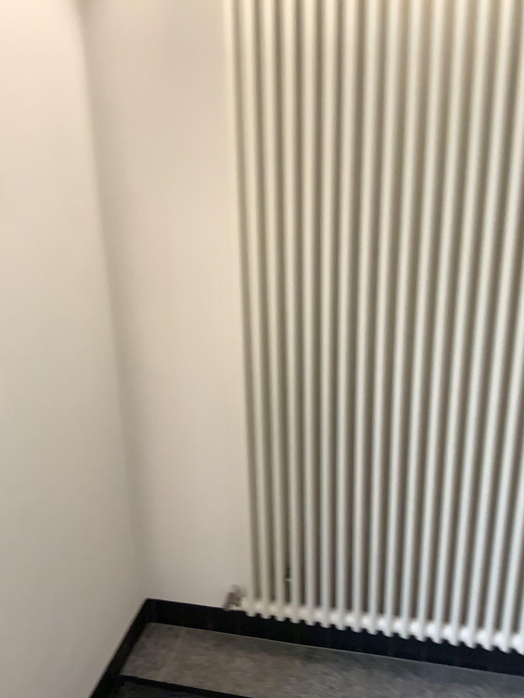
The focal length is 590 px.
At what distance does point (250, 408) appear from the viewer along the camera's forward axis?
167cm

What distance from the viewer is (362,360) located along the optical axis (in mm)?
1560

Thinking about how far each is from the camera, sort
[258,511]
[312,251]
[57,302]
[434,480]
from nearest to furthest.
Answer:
1. [57,302]
2. [312,251]
3. [434,480]
4. [258,511]

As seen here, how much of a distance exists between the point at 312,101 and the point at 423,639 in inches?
60.1

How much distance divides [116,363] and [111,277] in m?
0.25

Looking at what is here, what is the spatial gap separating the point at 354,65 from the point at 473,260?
52 cm

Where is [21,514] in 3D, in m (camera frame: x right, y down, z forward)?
(-0.52, 0.36, 1.29)

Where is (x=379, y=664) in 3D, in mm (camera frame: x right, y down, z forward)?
(359, 968, 1829)

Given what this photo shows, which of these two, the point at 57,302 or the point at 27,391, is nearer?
the point at 27,391

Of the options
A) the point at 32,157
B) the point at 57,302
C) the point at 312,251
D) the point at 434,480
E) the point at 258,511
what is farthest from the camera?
the point at 258,511

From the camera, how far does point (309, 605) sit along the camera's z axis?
1.80m

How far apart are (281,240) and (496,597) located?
1.15 metres

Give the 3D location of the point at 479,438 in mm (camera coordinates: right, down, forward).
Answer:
(560, 231, 1533)

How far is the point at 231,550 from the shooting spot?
74.7 inches

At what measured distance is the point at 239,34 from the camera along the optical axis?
1.36m

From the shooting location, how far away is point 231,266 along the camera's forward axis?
63.3 inches

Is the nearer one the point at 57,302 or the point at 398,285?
the point at 57,302

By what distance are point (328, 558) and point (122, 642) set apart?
700 millimetres

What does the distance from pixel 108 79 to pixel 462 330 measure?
43.8 inches

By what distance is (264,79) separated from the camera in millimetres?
1371

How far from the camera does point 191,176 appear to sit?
1569mm

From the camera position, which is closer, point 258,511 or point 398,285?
point 398,285

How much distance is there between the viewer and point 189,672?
1818 millimetres
